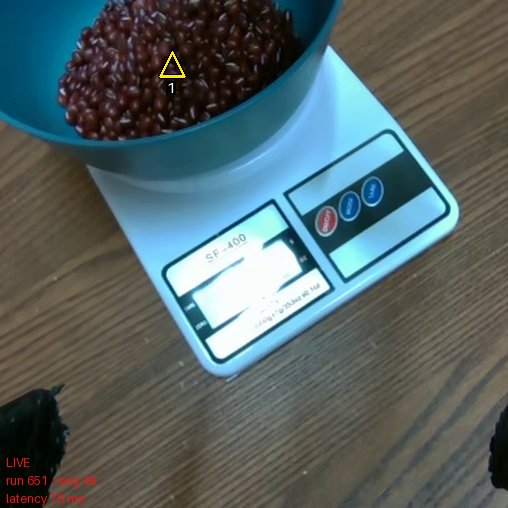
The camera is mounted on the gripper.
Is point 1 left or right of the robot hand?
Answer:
left
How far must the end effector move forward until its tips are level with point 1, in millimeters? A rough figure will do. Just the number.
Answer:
164
